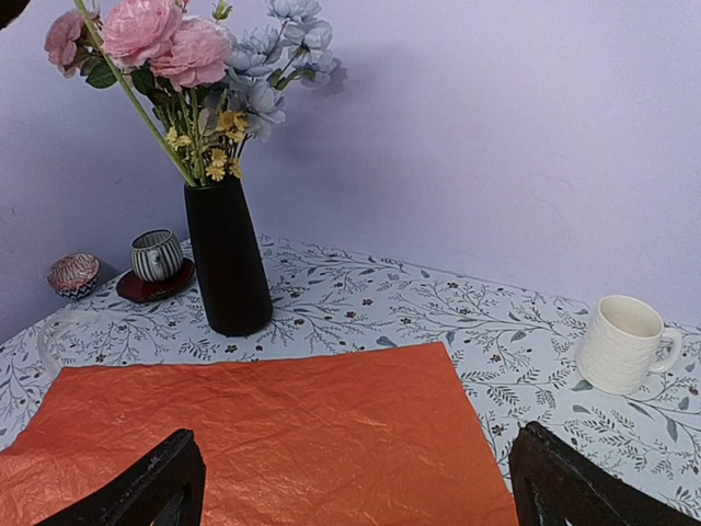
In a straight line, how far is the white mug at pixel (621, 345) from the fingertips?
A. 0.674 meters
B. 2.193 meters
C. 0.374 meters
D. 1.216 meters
C
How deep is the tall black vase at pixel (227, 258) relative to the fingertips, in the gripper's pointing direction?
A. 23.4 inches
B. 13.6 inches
B
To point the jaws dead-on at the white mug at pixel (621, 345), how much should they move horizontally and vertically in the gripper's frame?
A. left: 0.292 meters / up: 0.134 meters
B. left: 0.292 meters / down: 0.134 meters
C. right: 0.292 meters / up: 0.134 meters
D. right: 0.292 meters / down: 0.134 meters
D
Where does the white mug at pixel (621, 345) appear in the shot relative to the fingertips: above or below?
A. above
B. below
A
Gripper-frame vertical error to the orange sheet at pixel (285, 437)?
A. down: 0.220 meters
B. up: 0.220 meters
A
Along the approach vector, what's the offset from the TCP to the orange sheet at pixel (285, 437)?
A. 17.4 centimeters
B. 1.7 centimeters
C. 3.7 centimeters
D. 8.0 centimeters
A
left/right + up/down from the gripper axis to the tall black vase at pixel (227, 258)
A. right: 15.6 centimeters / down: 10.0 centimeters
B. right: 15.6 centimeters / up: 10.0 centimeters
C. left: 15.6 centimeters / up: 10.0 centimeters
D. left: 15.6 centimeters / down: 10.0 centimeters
D
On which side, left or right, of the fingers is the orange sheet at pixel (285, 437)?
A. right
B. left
B
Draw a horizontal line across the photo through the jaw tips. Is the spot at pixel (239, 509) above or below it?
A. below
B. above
A
